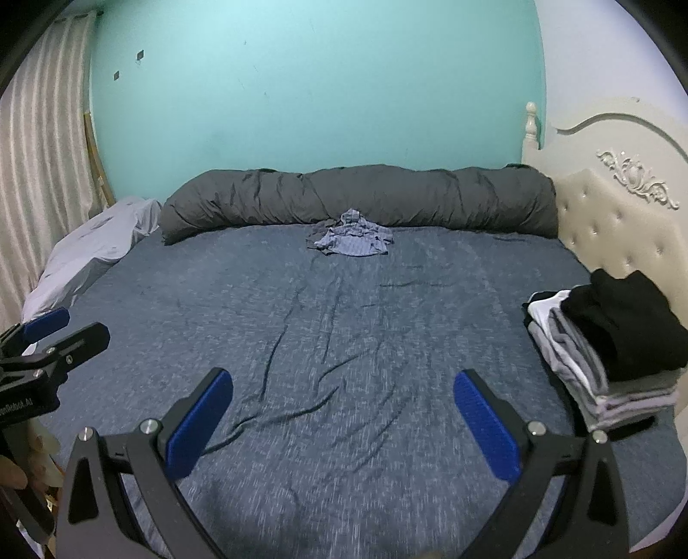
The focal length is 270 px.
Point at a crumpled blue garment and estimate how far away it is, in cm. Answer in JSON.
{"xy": [352, 236], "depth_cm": 86.6}
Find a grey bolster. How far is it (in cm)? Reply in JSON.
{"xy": [361, 200], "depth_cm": 93.4}
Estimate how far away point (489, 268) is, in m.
0.709
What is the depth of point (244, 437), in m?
0.386
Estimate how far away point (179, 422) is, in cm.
7.2
